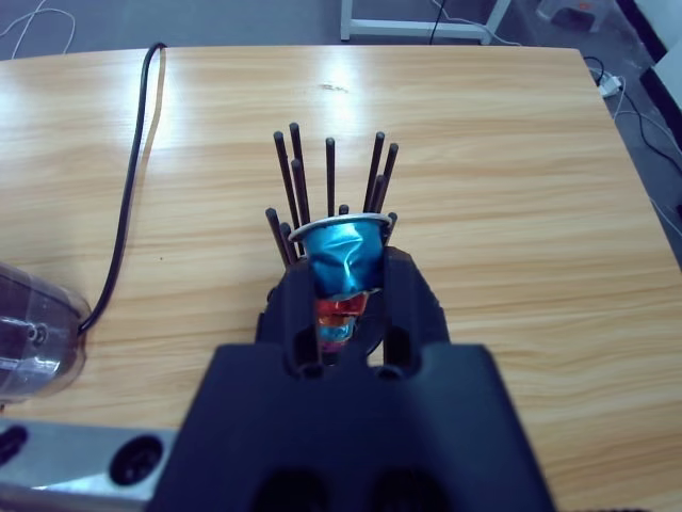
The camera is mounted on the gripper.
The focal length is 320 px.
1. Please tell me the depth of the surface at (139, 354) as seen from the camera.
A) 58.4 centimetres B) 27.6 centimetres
B)
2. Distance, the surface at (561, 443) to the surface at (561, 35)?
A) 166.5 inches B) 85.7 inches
B)
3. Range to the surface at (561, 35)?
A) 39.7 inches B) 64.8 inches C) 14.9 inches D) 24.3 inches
B)
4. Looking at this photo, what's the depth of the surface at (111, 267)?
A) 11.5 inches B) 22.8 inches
A)
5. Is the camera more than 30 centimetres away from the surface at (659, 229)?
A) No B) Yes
B)
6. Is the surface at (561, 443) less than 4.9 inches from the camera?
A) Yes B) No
B)
